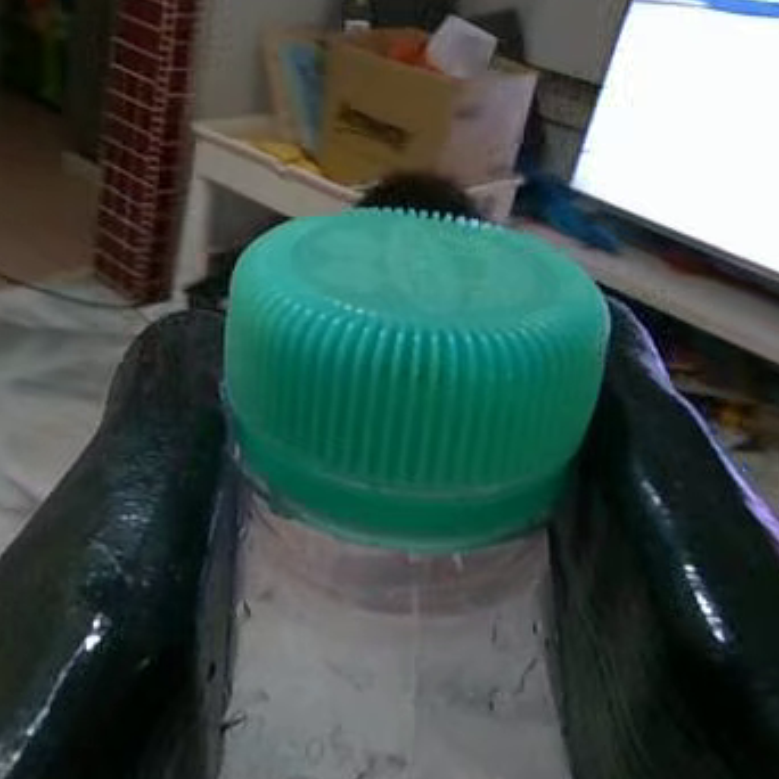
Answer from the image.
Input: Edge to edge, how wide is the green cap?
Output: 1 inch
